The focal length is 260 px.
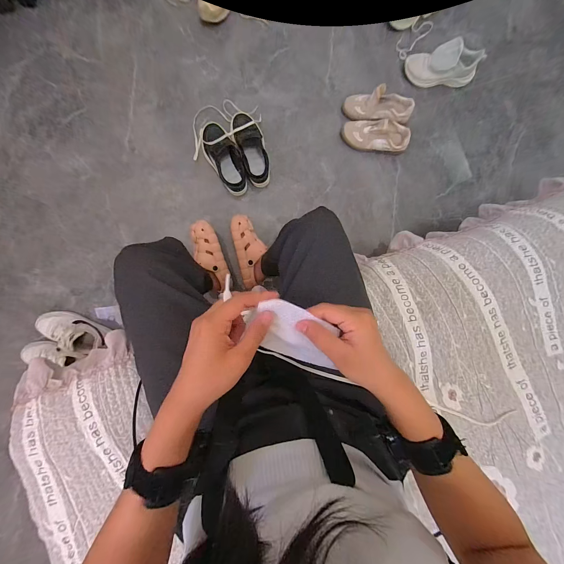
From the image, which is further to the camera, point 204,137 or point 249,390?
point 204,137

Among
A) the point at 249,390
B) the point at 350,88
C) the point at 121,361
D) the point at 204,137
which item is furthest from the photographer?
the point at 350,88

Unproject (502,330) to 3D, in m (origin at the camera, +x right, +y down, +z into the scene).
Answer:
(0.423, 0.093, 0.505)

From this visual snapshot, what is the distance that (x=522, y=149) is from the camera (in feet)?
3.028

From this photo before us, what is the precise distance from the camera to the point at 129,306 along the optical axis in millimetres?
445

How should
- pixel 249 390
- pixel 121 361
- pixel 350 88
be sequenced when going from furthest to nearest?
1. pixel 350 88
2. pixel 121 361
3. pixel 249 390

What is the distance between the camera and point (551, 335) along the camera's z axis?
0.513 meters

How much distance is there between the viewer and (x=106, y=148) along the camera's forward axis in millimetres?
915

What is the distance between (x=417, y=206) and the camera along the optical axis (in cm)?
95.8

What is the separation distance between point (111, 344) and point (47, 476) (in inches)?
9.11

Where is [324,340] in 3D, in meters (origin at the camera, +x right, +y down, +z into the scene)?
(0.040, 0.055, 0.248)

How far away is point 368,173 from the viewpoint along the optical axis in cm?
94.4

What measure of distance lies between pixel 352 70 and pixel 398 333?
100.7cm

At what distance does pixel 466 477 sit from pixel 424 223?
886 millimetres

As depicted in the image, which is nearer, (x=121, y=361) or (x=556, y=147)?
(x=121, y=361)

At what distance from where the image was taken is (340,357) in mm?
247

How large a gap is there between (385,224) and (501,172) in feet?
1.500

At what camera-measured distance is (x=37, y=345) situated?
2.692ft

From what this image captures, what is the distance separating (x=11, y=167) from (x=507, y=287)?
4.781 ft

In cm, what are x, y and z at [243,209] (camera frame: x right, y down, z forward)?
(-13.9, -25.9, 94.5)

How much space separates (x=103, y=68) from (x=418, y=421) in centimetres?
134.3

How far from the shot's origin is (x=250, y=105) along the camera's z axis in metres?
0.932
